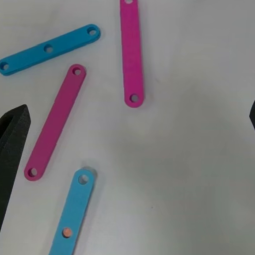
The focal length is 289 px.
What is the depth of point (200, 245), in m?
0.27
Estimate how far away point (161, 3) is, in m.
0.33
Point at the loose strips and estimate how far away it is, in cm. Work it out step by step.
Location: (56, 121)
Edges: (30, 180), (80, 65)
Size in pixels = sqrt((80 - 30)**2 + (180 - 65)**2) = 125 px
True size ~ 12.8 cm
Depth = focal length * true size / size in pixels = 289 * 12.8 / 125 = 29.6 cm
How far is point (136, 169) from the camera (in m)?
0.29
